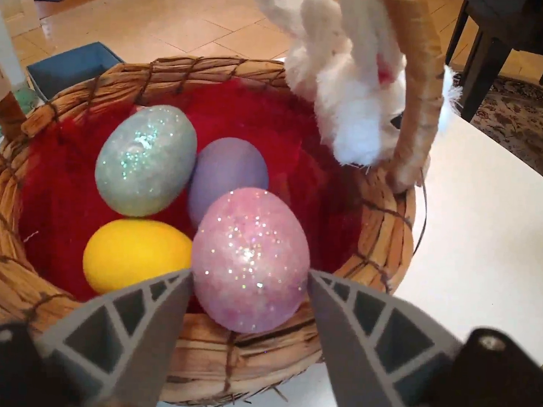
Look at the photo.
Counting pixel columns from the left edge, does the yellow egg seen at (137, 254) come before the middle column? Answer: yes
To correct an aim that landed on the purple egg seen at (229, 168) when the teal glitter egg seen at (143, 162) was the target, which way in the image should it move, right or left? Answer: left
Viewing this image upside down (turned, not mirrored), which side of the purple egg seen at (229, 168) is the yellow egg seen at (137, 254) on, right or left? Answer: right
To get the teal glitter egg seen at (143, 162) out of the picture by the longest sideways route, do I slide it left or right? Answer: right
